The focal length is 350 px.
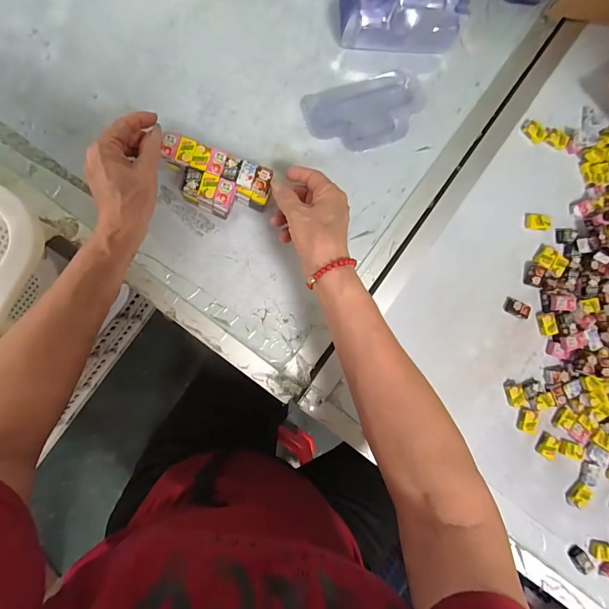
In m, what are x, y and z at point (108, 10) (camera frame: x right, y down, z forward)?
(-0.227, -0.339, 0.380)

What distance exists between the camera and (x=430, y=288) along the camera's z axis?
17.16 inches

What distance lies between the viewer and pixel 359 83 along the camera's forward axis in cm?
42.7

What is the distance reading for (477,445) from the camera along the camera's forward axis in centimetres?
43.1

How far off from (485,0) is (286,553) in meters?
0.669

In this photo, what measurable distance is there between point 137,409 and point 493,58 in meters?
1.164

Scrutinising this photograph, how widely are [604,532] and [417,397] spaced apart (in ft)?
1.313

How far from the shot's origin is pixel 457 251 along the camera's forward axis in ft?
1.458

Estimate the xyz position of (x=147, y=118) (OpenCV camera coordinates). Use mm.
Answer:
(-158, -186, 332)

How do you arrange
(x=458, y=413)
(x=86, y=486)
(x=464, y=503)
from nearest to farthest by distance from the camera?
(x=464, y=503) < (x=458, y=413) < (x=86, y=486)

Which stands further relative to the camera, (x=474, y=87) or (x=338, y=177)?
(x=474, y=87)

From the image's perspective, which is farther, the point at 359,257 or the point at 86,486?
the point at 86,486

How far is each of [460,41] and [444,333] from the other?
370 millimetres

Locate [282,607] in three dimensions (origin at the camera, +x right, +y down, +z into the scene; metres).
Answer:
(-0.015, 0.185, 0.212)

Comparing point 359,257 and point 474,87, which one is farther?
point 474,87

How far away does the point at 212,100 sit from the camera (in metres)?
0.396

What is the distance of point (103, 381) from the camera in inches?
38.23

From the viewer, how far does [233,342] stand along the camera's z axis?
14.93 inches

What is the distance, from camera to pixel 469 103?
0.456m

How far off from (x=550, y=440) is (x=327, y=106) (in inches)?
18.86

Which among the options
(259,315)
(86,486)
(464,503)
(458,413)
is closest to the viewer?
(464,503)

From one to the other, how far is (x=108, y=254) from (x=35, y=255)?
2.48 inches

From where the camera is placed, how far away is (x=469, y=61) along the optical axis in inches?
18.12
